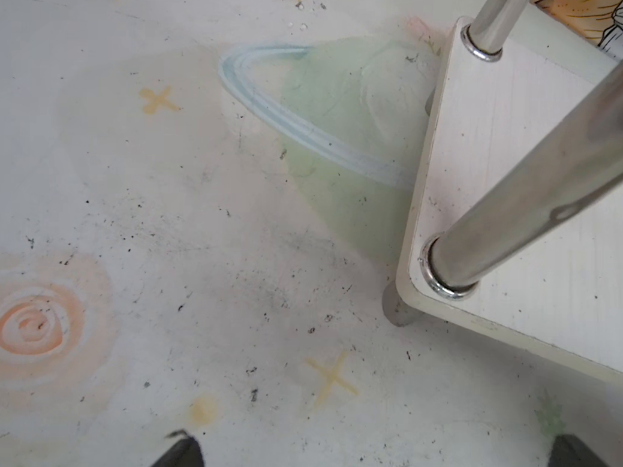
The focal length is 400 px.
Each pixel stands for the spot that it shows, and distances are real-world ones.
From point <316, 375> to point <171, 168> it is 13.7 cm.
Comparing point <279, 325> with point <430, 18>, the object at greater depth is point <430, 18>.
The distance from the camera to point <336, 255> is 24.6 cm.
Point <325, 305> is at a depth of 23.3 cm.
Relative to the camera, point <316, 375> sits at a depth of 21.7 cm.
